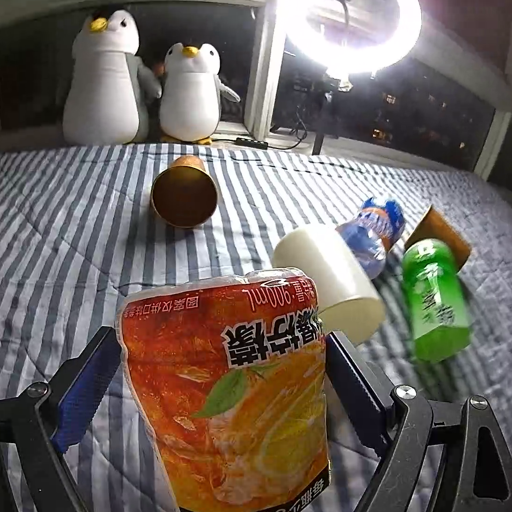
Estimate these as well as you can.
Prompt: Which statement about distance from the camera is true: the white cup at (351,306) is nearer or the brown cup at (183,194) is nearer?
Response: the white cup is nearer

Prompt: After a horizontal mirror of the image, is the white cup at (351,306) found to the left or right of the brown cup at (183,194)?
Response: left

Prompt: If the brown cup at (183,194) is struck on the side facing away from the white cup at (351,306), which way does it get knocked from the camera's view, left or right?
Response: right

